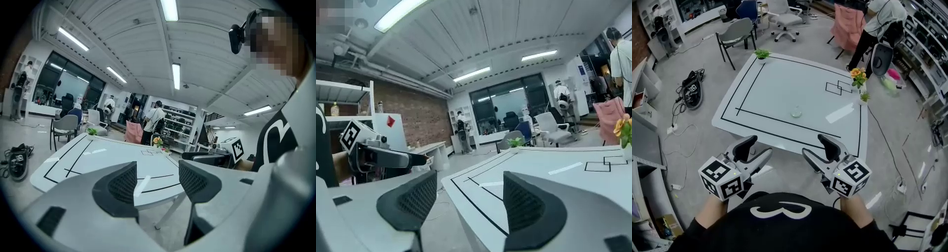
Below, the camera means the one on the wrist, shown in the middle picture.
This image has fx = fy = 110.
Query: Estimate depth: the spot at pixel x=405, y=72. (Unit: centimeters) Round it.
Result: Looks like 253 cm.
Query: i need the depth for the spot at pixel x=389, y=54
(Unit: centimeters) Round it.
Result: The depth is 163 cm.
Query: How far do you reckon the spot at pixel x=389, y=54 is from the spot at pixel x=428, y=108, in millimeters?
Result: Just about 2153 mm.
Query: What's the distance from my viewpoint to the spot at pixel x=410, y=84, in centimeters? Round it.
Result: Roughly 250 cm.
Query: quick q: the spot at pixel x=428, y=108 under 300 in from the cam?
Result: Yes.
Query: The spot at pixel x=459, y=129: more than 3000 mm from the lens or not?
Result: Yes.
